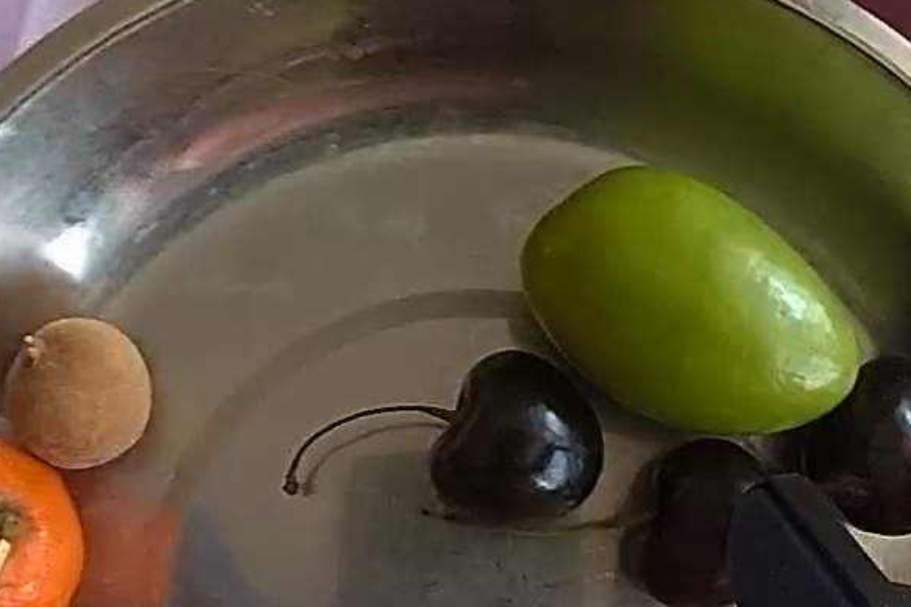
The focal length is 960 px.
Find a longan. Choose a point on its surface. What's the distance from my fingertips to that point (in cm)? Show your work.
Where the fingertips would meet: at (331, 461), depth ≈ 12.9 cm
Longan: at (77, 394), depth ≈ 14.8 cm
Ahead = object depth − fingertip depth = 14.8 − 12.9 = 1.9 cm
Right of the fingertips ≈ -4.1 cm
Down from the fingertips ≈ -0.5 cm
Straight-line distance = √(ahead² + right² + down²) = √(1.9² + (-4.1)² + (-0.5)²) = 4.5 cm
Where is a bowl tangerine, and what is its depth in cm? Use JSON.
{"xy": [11, 542], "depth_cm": 13.4}
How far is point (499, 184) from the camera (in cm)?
16.9
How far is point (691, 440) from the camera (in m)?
0.143
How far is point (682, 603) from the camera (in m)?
0.133
